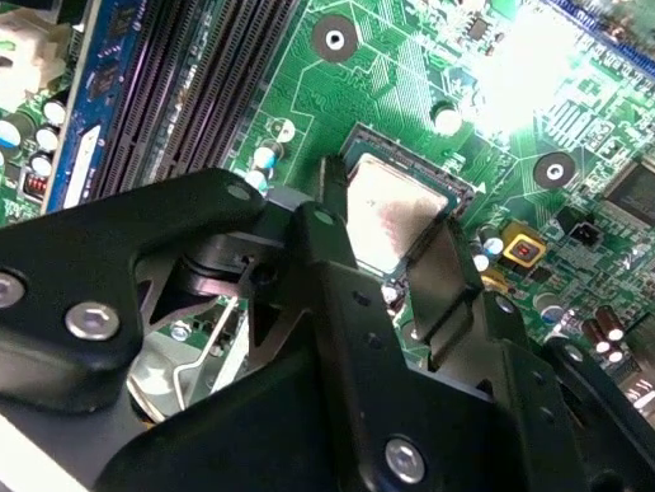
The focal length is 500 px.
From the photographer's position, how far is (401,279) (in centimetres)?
16.8

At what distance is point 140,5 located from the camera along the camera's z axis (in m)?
0.121

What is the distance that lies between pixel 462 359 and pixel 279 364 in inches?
2.06

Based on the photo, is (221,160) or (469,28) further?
(221,160)

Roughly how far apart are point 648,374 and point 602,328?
20 mm

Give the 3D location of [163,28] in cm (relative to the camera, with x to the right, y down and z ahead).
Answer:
(-4.2, -5.5, 12.9)

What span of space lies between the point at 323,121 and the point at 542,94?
0.062m

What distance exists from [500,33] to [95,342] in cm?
12.0

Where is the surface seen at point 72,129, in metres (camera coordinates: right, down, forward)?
(-0.059, -0.027, 0.118)

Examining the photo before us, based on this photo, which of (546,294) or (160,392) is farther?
(160,392)

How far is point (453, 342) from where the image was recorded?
0.121 metres

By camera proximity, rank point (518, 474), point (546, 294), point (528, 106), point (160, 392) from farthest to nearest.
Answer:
point (160, 392) → point (546, 294) → point (528, 106) → point (518, 474)

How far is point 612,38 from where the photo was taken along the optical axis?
11.8 cm

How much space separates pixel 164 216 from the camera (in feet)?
0.300

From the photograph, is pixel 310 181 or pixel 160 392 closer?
pixel 310 181

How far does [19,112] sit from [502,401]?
147 millimetres

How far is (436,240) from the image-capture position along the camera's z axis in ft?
0.499

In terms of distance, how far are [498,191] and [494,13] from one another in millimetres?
51

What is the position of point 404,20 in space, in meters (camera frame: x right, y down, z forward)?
(0.020, -0.058, 0.129)

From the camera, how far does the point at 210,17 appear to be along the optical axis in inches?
5.16

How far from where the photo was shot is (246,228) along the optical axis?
0.108 m

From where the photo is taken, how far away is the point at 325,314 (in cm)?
8.4

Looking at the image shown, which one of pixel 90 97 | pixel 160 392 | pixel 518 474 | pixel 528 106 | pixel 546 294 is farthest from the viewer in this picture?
pixel 160 392
